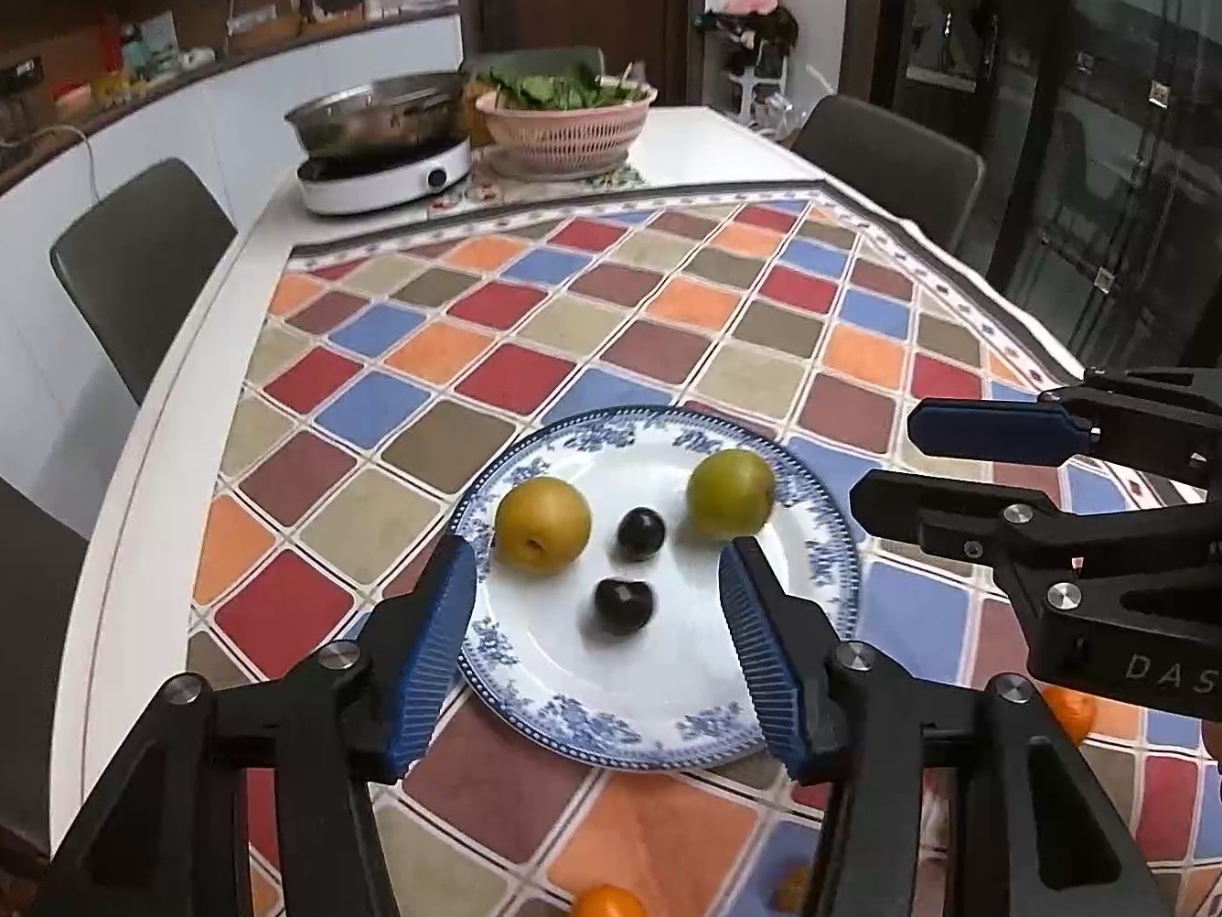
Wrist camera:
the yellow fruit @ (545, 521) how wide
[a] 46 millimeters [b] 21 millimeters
[a] 46 millimeters
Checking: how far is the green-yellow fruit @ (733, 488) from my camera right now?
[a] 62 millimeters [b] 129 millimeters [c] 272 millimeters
[c] 272 millimeters
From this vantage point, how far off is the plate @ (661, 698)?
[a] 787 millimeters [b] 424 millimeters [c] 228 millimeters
[c] 228 millimeters
